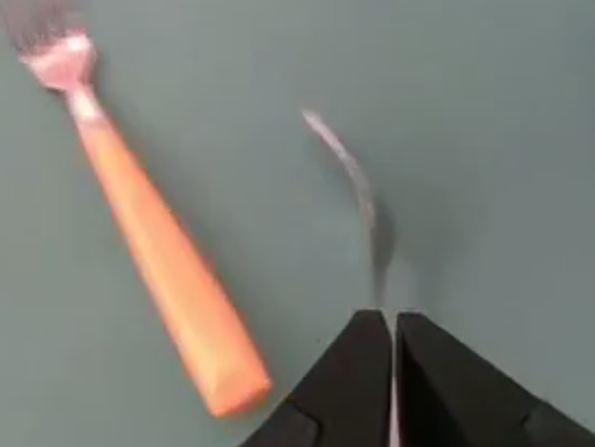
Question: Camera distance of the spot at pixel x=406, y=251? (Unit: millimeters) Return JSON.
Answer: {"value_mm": 213}

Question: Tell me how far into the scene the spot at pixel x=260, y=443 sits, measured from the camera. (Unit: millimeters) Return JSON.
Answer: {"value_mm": 65}

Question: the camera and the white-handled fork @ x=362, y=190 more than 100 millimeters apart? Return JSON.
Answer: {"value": true}

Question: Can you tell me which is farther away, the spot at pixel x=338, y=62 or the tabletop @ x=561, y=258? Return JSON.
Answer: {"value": "spot at pixel x=338, y=62"}

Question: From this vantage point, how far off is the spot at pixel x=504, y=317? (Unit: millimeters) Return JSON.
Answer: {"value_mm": 200}

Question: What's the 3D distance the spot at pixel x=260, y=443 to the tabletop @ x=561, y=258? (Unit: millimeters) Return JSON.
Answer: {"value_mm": 159}

